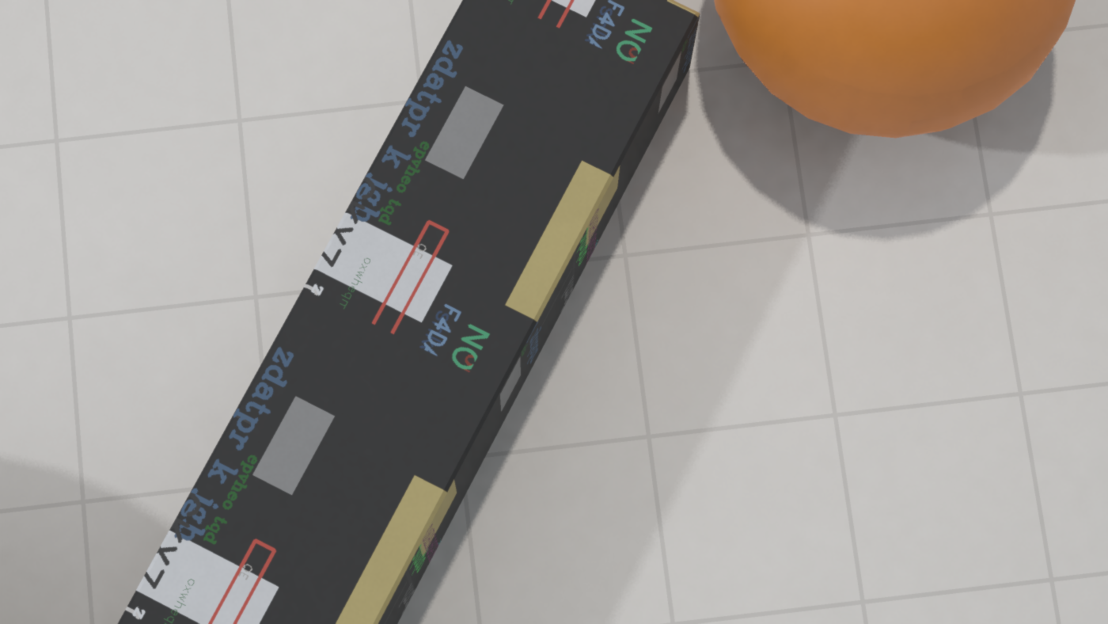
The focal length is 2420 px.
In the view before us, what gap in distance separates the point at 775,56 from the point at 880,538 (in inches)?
4.30

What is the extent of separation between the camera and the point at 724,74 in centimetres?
55.8

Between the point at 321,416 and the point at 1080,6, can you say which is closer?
the point at 321,416

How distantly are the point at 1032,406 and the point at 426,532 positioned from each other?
0.142m

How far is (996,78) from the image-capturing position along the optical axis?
506mm

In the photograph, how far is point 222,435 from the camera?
1.641ft

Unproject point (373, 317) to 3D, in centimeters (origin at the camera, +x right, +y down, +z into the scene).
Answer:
(-3.8, 0.1, 50.6)

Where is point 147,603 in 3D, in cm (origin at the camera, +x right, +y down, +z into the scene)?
(-8.3, 5.9, 49.1)

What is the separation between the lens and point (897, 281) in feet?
1.794

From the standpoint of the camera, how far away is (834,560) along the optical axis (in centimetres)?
53.2

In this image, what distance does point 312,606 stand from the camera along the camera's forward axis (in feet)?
1.612

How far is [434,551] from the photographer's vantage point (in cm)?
52.9

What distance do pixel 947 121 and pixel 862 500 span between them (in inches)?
3.38

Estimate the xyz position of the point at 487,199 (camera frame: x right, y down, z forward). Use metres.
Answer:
(-0.014, -0.024, 0.512)

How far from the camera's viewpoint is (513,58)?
20.45 inches

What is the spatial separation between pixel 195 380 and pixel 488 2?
0.350 ft

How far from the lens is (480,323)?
50.6 cm

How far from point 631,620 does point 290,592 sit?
0.262 ft

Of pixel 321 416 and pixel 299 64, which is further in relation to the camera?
pixel 299 64

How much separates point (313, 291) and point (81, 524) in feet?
0.257

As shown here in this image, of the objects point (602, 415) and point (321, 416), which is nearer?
point (321, 416)
